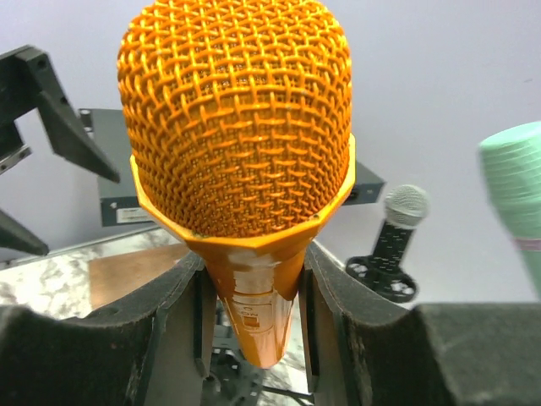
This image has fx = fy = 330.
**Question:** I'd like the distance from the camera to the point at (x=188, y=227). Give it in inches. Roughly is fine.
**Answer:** 3 in

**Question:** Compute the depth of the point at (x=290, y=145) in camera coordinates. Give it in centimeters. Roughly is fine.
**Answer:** 7 cm

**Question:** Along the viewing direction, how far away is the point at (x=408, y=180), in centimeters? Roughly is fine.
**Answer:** 63 cm

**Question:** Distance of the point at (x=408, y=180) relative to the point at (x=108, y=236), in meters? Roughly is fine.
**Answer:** 0.71 m

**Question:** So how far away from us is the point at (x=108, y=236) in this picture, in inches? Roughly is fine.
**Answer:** 32 in

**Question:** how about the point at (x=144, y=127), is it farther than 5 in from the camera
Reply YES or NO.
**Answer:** NO

